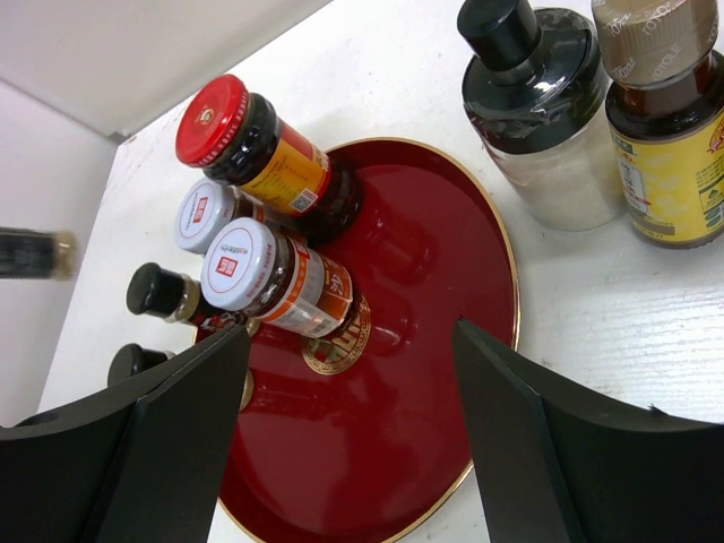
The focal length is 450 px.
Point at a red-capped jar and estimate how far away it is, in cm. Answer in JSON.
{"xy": [232, 135], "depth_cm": 27.0}
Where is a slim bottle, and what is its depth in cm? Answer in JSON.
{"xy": [664, 102], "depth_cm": 14.0}
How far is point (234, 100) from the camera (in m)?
0.271
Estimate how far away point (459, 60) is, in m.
0.358
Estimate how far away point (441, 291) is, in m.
0.295
